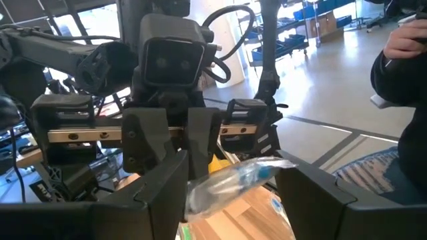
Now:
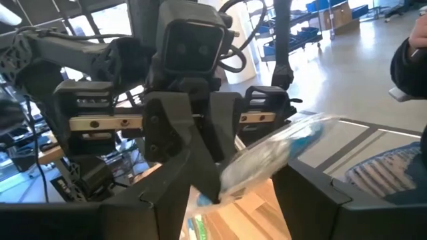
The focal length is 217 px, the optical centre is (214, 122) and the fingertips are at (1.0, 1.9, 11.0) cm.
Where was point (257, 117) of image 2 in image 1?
[237, 129]
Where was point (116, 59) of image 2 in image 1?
[103, 63]
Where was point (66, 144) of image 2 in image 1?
[45, 153]
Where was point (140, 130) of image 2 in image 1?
[120, 141]
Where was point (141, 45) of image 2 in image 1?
[129, 50]
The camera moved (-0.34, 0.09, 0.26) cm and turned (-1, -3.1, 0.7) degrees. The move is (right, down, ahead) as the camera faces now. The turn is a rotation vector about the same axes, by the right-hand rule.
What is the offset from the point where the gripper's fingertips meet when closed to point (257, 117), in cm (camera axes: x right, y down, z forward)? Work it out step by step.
In image 1: (237, 129)
Lens distortion: small
With the camera's turn undone = (237, 129) rotated by (1, 3.1, -0.7) degrees = (249, 125)
Disparity in x = 249 - 257 = -8 px, too small to triangulate
Estimated depth: about 20.4 cm
Right of the camera = (x - centre x) * depth / focal length = (257 - 214) * 20.4 / 217 = 4.0 cm
Down from the camera = (y - centre y) * depth / focal length = (117 - 122) * 20.4 / 217 = -0.5 cm
From the fingertips = (right, down, depth) - fingertips = (4.0, -0.5, 20.4) - (1.0, 1.9, 11.0) = (3.0, -2.4, 9.4) cm
Between the fingers? no
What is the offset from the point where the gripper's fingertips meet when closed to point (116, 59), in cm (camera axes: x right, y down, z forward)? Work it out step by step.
In image 1: (103, 63)
Lens distortion: small
With the camera's turn undone = (103, 63) rotated by (1, 3.1, -0.7) degrees = (116, 62)
Disparity in y = 62 - 59 = 3 px, too small to triangulate
Estimated depth: about 24.3 cm
Right of the camera = (x - centre x) * depth / focal length = (116 - 214) * 24.3 / 217 = -11.0 cm
Down from the camera = (y - centre y) * depth / focal length = (59 - 122) * 24.3 / 217 = -7.1 cm
From the fingertips = (right, down, depth) - fingertips = (-11.0, -7.1, 24.3) - (1.0, 1.9, 11.0) = (-12.0, -9.0, 13.3) cm
Between the fingers? no
